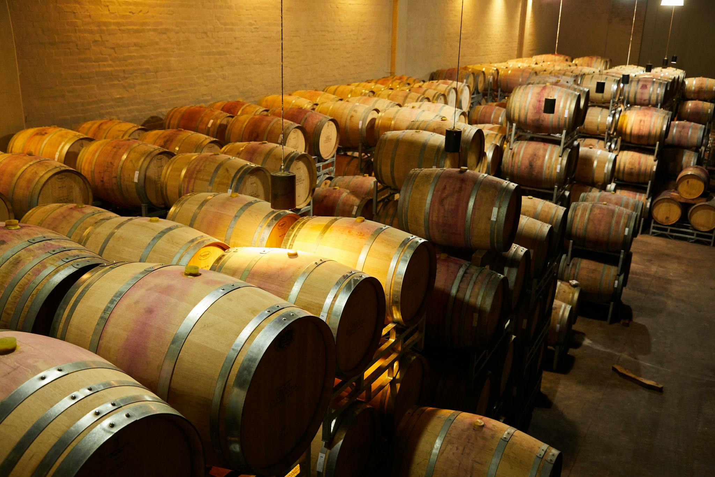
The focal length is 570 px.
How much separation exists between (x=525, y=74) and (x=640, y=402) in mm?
11222

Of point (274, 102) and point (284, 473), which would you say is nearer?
point (284, 473)

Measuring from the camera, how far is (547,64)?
1811 centimetres

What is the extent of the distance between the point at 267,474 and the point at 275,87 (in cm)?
1064

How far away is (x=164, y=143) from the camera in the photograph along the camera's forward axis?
22.7 ft

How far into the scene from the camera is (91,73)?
8.19 m

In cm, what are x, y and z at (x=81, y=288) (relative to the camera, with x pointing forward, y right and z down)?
(245, -119, 21)

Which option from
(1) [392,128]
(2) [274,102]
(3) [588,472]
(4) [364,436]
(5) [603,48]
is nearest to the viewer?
(4) [364,436]

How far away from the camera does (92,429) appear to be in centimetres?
154

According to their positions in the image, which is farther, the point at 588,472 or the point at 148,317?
the point at 588,472

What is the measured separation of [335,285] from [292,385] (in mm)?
709

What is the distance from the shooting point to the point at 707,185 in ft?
35.6

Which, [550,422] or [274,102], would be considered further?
[274,102]

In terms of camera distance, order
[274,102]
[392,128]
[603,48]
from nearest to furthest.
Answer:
[392,128] → [274,102] → [603,48]

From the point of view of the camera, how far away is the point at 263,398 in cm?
208

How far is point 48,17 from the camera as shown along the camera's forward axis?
7441mm

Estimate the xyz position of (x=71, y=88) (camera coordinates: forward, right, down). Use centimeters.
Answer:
(795, -402, -210)

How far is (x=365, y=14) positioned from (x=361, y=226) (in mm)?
11887

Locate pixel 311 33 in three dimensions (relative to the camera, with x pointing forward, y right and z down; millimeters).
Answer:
(12539, -1025, -4535)

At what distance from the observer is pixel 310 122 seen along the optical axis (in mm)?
8086

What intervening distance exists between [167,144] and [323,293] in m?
4.79

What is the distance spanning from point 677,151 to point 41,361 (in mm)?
13200

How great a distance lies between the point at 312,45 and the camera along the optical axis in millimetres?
12680
